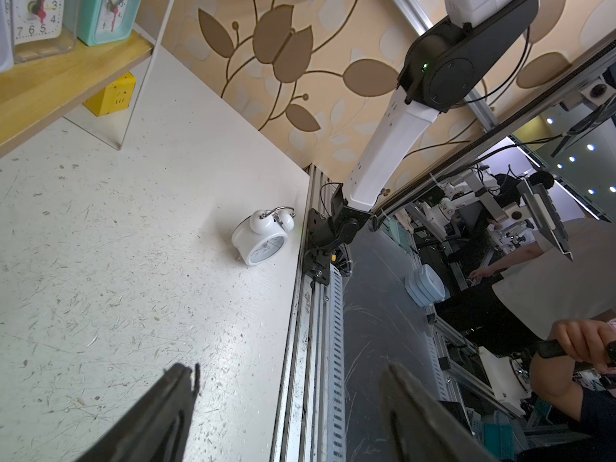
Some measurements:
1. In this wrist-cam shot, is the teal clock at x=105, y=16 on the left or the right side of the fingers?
Left.
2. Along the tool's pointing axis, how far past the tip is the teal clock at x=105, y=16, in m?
0.221 meters.
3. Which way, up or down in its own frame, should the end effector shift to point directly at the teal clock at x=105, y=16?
Up.
